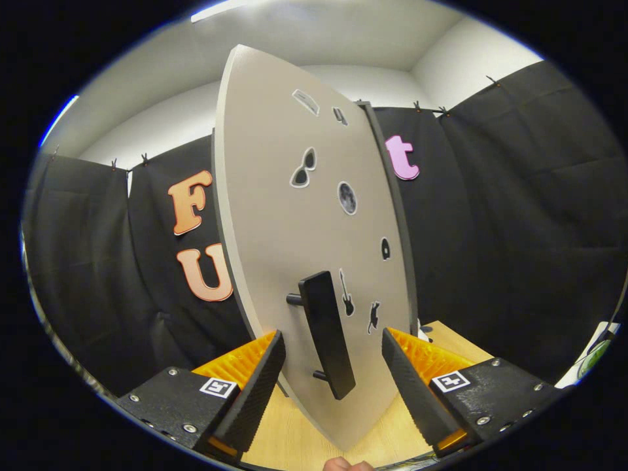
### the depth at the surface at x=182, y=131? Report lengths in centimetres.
105.4

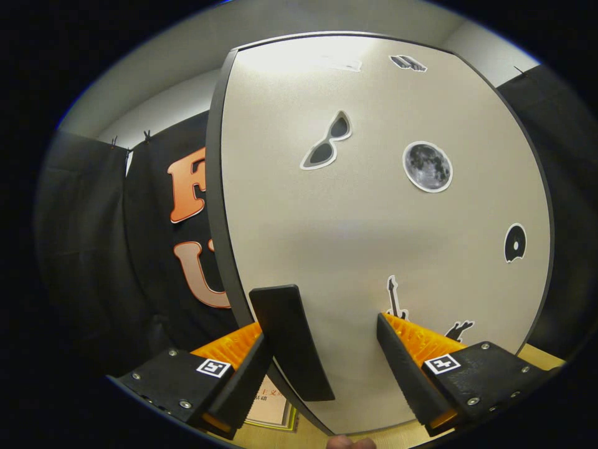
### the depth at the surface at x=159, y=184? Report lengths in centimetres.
75.5

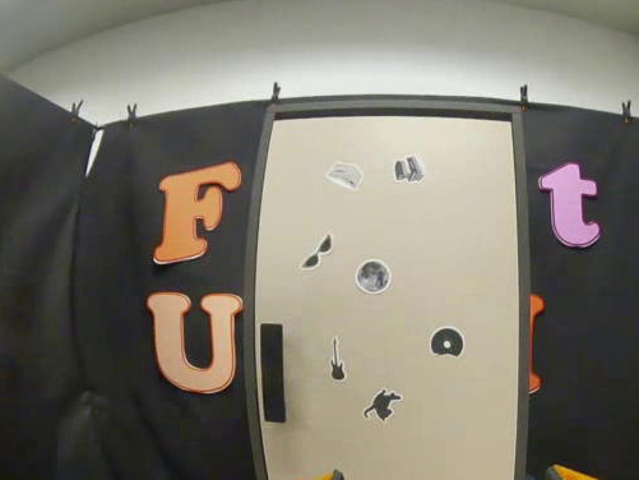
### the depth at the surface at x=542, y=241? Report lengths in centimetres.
104.9

